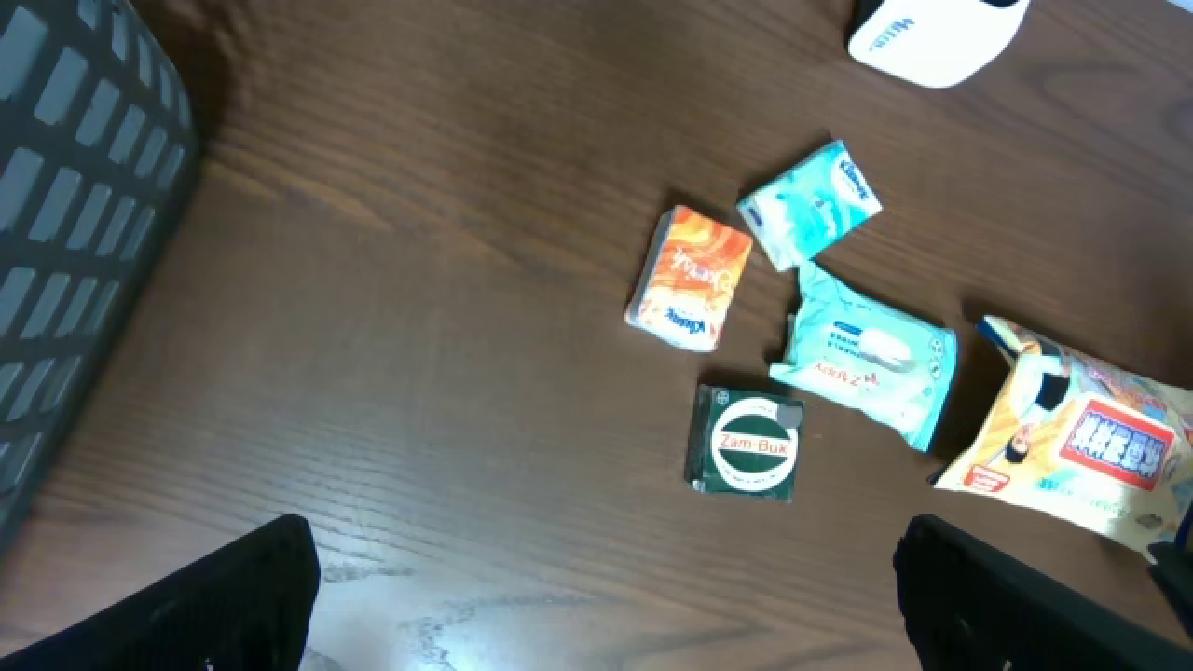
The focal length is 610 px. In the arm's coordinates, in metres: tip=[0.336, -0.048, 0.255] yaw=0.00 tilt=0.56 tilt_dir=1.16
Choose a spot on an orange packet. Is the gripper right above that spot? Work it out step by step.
Orange packet: pixel (698, 254)
Spot straight below the gripper: (488, 418)
Offset right in the image ≈ 0.116 m
Offset up in the image ≈ 0.096 m
Image right, in the arm's axes = (cos(yaw), sin(yaw)) = (cos(0.00), sin(0.00)) = (1.000, 0.000)
Image up, in the arm's axes = (-sin(yaw), cos(yaw)) = (0.000, 1.000)
Move = offset right × image right + offset up × image up = 0.116 × (1.000, 0.000) + 0.096 × (0.000, 1.000) = (0.116, 0.096) m
Target = tip + move = (0.336, -0.048) + (0.116, 0.096) = (0.452, 0.048) m
Length of the move = √(0.116² + 0.096²) = 0.151 m
Lined up (within 0.02 m)? 0.151 ≥ 0.02, so no
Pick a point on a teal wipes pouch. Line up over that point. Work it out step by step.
Teal wipes pouch: pixel (871, 356)
Spot straight below the gripper: (488, 418)
Offset right in the image ≈ 0.228 m
Offset up in the image ≈ 0.037 m
Image right, in the arm's axes = (cos(yaw), sin(yaw)) = (cos(0.00), sin(0.00)) = (1.000, 0.000)
Image up, in the arm's axes = (-sin(yaw), cos(yaw)) = (0.000, 1.000)
Move = offset right × image right + offset up × image up = 0.228 × (1.000, 0.000) + 0.037 × (0.000, 1.000) = (0.228, 0.037) m
Target = tip + move = (0.336, -0.048) + (0.228, 0.037) = (0.564, -0.011) m
Length of the move = √(0.228² + 0.037²) = 0.231 m
Lined up before moving (within 0.02 m)? 0.231 ≥ 0.02, so no
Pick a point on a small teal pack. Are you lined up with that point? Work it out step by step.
Small teal pack: pixel (806, 211)
Spot straight below the gripper: (488, 418)
Offset right in the image ≈ 0.185 m
Offset up in the image ≈ 0.125 m
Image right, in the arm's axes = (cos(yaw), sin(yaw)) = (cos(0.00), sin(0.00)) = (1.000, 0.000)
Image up, in the arm's axes = (-sin(yaw), cos(yaw)) = (0.000, 1.000)
Move = offset right × image right + offset up × image up = 0.185 × (1.000, 0.000) + 0.125 × (0.000, 1.000) = (0.185, 0.125) m
Target = tip + move = (0.336, -0.048) + (0.185, 0.125) = (0.521, 0.077) m
Length of the move = √(0.185² + 0.125²) = 0.223 m
Lined up (within 0.02 m)? 0.223 ≥ 0.02, so no
